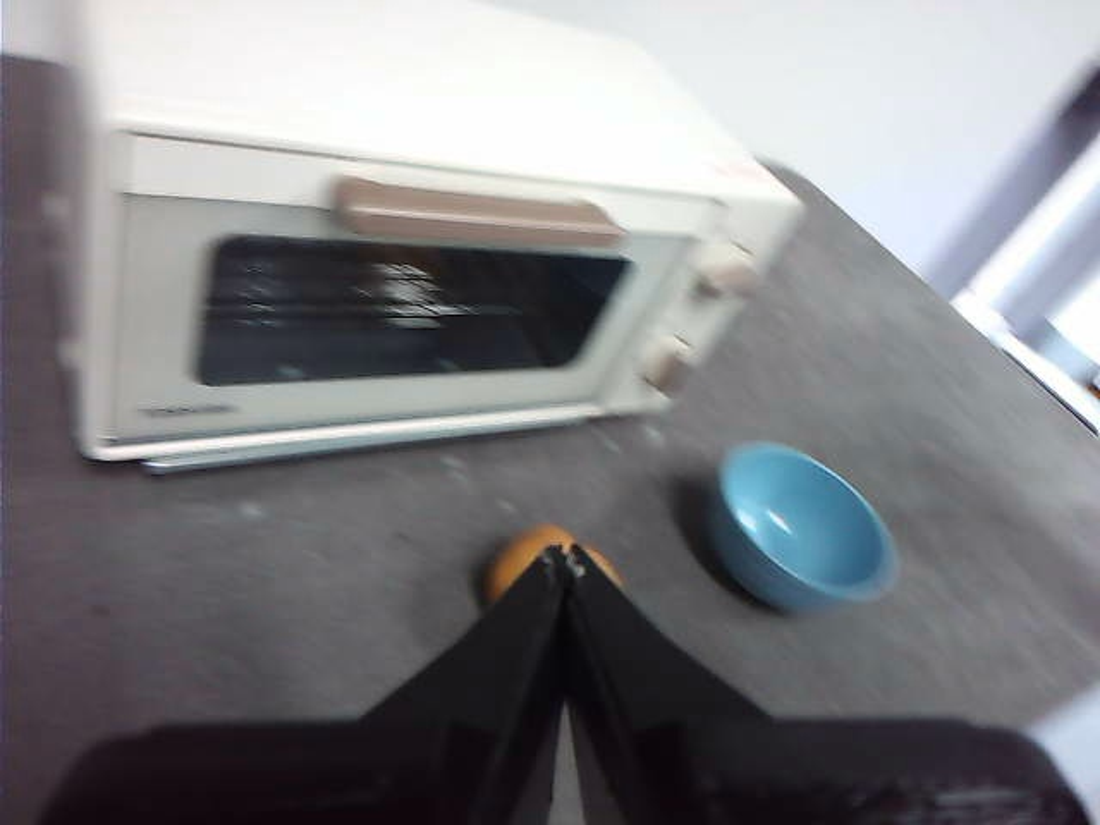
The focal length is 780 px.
Question: Would a ruler show the blue bowl at pixel column 803, row 542 as wider than 20 cm? True or false?
Answer: false

Question: Which has the larger depth value, the cream TOSHIBA oven at pixel column 375, row 222 or the blue bowl at pixel column 803, row 542?
Answer: the blue bowl

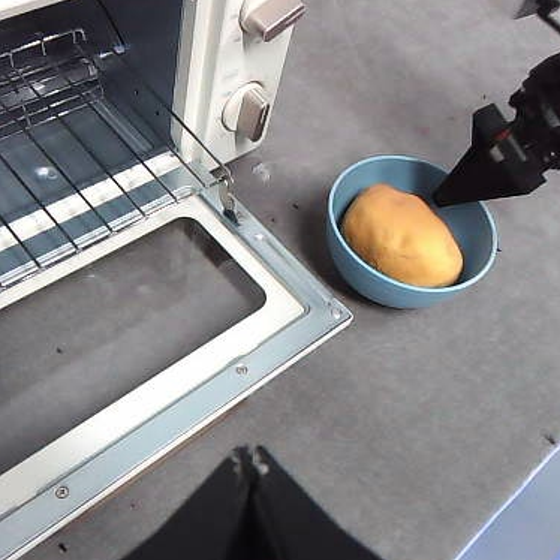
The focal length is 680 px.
Question: Would a ruler show the tan potato at pixel column 393, row 229 as wider than 2.3 cm? True or false?
Answer: true

